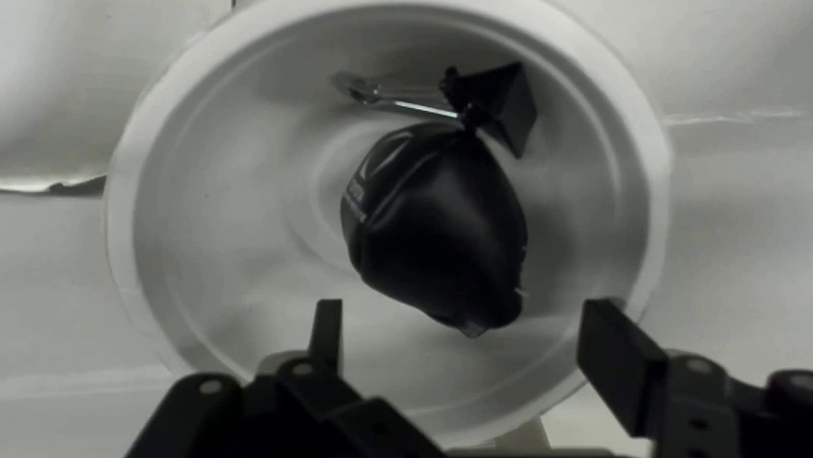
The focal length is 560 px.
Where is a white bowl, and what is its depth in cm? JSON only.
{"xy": [245, 142], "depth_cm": 17.0}
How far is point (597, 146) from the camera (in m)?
0.154
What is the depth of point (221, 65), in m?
0.132
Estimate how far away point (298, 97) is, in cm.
16.2
